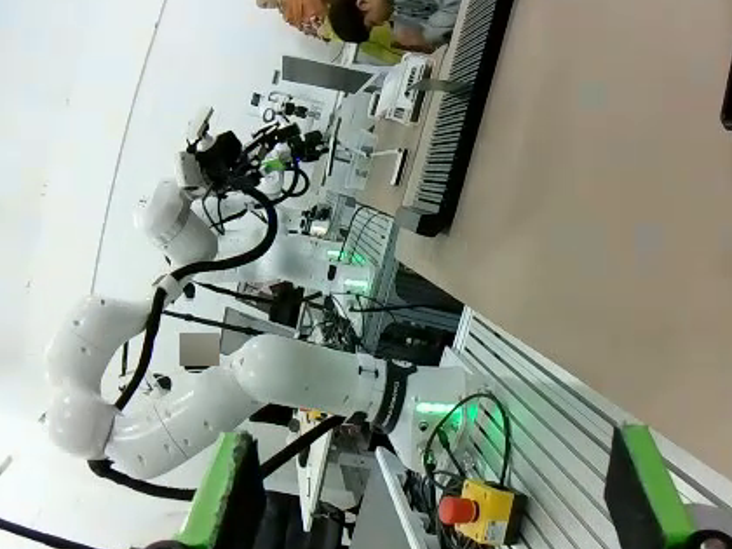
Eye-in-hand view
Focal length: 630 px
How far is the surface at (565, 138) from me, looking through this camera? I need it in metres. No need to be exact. 0.6 metres.
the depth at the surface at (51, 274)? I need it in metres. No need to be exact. 4.9 metres.
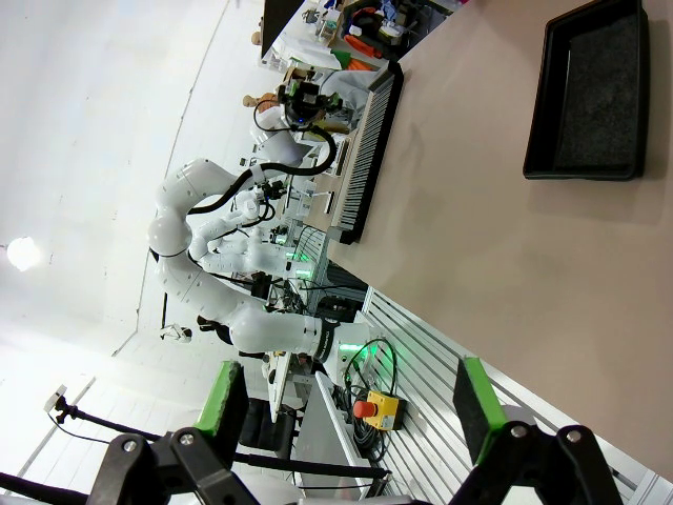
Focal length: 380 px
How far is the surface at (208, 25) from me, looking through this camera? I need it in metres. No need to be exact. 4.3 metres.
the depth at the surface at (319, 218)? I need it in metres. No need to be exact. 2.4 metres.
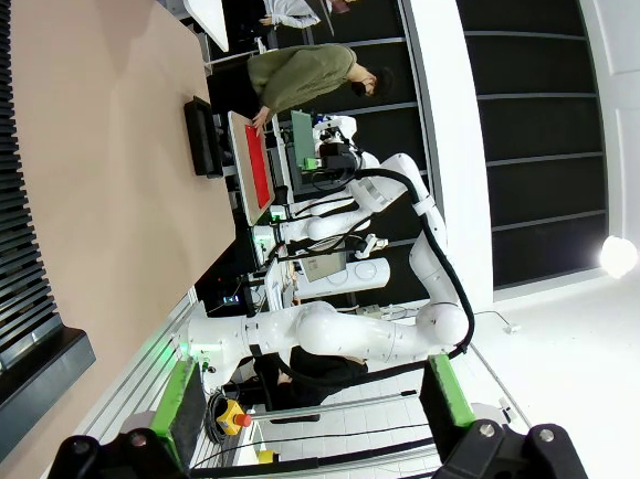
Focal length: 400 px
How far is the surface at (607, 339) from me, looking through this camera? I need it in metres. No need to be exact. 3.6 metres.
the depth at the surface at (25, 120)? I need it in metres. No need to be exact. 0.3 metres.
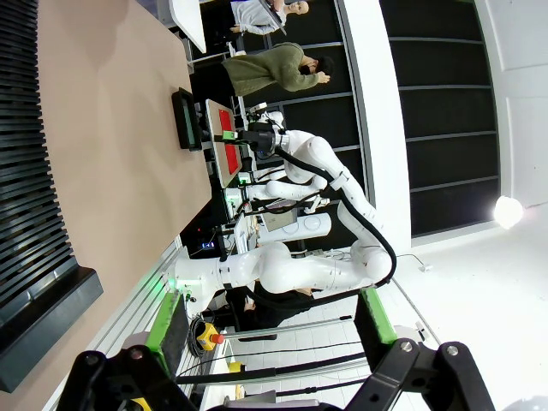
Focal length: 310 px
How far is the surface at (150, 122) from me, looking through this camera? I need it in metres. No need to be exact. 0.6 metres.
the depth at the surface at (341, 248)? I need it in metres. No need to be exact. 5.3 metres.
